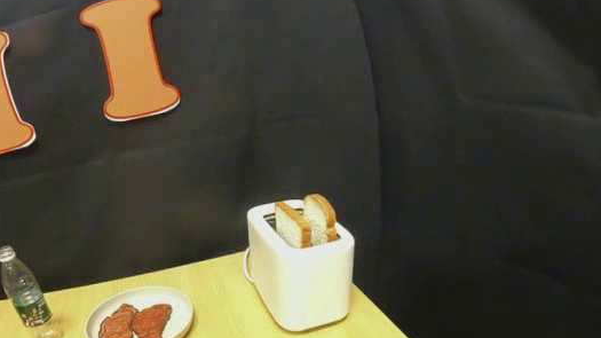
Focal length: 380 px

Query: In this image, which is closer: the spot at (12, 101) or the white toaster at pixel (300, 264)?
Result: the white toaster at pixel (300, 264)
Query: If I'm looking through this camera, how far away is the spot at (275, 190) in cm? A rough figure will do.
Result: approx. 86 centimetres
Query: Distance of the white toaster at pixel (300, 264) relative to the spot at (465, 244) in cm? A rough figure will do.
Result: approx. 45 centimetres
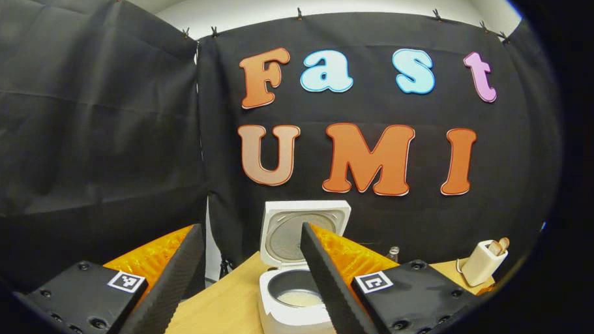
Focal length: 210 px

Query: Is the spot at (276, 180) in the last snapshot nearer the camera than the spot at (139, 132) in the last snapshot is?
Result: no
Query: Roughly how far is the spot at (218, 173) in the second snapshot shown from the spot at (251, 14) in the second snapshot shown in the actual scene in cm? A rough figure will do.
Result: approx. 111 centimetres
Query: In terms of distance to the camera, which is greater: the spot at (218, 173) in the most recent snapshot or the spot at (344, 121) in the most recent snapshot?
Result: the spot at (218, 173) in the most recent snapshot
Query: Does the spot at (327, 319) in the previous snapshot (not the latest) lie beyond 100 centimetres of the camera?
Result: no
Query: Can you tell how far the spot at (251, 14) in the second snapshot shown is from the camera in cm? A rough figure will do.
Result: approx. 91 centimetres
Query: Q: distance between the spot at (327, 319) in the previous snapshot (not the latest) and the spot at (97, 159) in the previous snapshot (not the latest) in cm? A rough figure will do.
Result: approx. 57 centimetres
